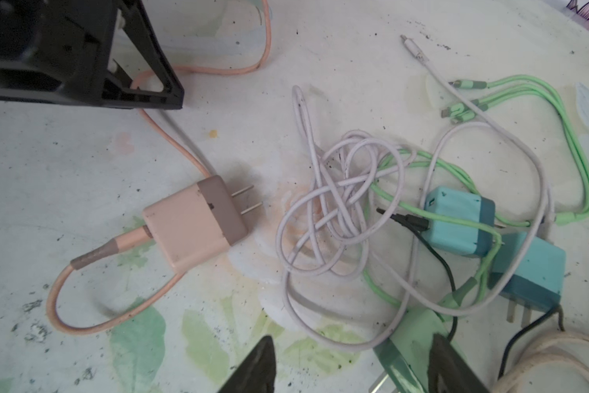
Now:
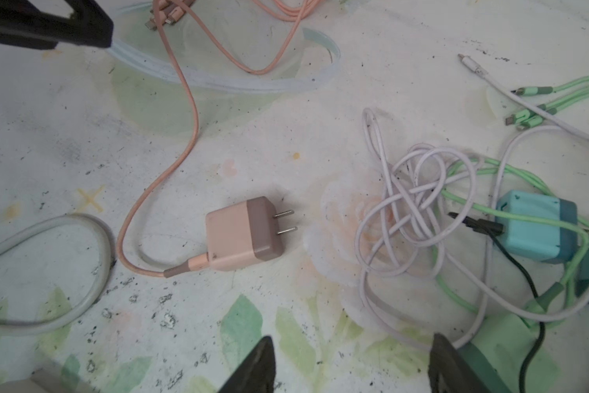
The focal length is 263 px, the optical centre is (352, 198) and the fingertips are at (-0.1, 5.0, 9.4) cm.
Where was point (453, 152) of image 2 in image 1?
[384, 144]
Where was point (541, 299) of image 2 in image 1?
[457, 293]
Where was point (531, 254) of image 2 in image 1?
[452, 249]
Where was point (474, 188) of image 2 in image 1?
[402, 185]
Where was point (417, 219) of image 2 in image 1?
[344, 215]
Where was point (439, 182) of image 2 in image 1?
[369, 175]
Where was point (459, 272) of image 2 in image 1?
[383, 269]
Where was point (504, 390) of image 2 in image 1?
[415, 383]
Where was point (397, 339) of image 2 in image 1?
[319, 337]
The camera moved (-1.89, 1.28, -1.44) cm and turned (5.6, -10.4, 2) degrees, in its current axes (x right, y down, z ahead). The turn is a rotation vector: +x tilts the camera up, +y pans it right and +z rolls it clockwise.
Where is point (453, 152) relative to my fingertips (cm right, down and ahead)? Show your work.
Match in image 1: (384, 144)
Lens distortion: small
With the camera's turn undone = (384, 144) rotated by (-5.6, 10.4, -2) degrees = (432, 167)
Shift in x = 432 - 453 = -21 px
Pixels from centre = 432 - 352 = 80 px
Depth = (focal length * move right - pixels from centre * move ahead) / shift = (263 * (-1.89) - 80 * (-1.44)) / (-21) = (-497.07 - (-115.2)) / (-21) = -381.87 / (-21) = 18.2 cm
Right of the camera ≈ 7.0 cm
Down from the camera ≈ -3.0 cm
From the fingertips = (right, down, depth) - fingertips = (7.0, -3.0, 18.2) - (-0.1, 5.0, 9.4) = (7.1, -8.0, 8.8) cm
Between the fingers? no
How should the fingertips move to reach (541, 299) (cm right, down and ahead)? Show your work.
Match in image 1: (457, 293)
Lens distortion: small
With the camera's turn undone = (457, 293) rotated by (-5.6, 10.4, -2) degrees = (528, 330)
Shift in y = 330 - 299 = 31 px
Pixels from centre = 330 - 198 = 132 px
Depth = (focal length * move down - pixels from centre * move ahead) / shift = (263 * 1.28 - 132 * (-1.44)) / 31 = (336.64 - (-190.08)) / 31 = 526.72 / 31 = 17.0 cm
Right of the camera ≈ 12.3 cm
Down from the camera ≈ 6.1 cm
From the fingertips = (right, down, depth) - fingertips = (12.3, 6.1, 17.0) - (-0.1, 5.0, 9.4) = (12.4, 1.1, 7.6) cm
Between the fingers? no
